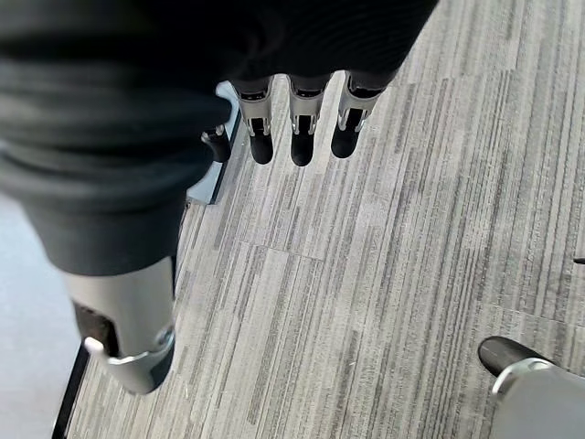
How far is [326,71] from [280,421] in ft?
2.599

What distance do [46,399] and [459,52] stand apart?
5.709 feet

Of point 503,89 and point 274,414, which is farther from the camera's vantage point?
point 274,414

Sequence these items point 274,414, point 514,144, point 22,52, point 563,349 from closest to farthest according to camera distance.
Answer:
point 22,52 < point 563,349 < point 514,144 < point 274,414

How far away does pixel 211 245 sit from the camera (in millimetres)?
949

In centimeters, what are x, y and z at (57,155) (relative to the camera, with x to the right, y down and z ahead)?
(-3.8, -1.3, 4.9)

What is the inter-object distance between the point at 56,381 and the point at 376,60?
1.531 metres

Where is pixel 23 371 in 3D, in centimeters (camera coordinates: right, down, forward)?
(-93.4, 50.6, 103.1)

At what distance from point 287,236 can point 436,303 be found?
0.383 m

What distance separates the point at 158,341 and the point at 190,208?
3.297 ft

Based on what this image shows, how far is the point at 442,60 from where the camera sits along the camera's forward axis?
63.8cm

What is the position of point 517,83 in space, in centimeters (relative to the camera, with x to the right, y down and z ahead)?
(45.9, -28.7, 54.8)

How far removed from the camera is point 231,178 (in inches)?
37.65

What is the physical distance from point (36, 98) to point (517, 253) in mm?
642

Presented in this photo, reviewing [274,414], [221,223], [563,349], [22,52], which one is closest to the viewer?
[22,52]

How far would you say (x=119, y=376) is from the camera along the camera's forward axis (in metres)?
0.099

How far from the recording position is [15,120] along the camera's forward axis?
0.046 metres

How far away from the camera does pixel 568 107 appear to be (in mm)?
497

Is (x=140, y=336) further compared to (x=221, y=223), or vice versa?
(x=221, y=223)

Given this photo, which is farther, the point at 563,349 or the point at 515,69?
the point at 515,69

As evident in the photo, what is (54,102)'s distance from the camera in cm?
4.5

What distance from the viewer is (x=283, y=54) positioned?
0.068 m

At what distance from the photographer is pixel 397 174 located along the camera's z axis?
0.642 meters
